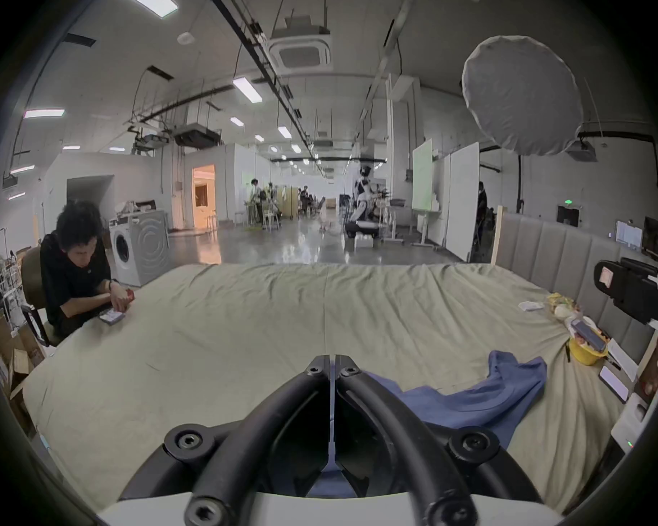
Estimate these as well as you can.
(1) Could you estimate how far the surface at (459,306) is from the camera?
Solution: Estimated at 0.61 meters.
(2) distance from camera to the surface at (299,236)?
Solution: Somewhere near 4.60 meters.
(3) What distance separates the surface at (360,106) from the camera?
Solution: It's roughly 5.80 meters from the lens.
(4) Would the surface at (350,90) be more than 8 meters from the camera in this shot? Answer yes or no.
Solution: no
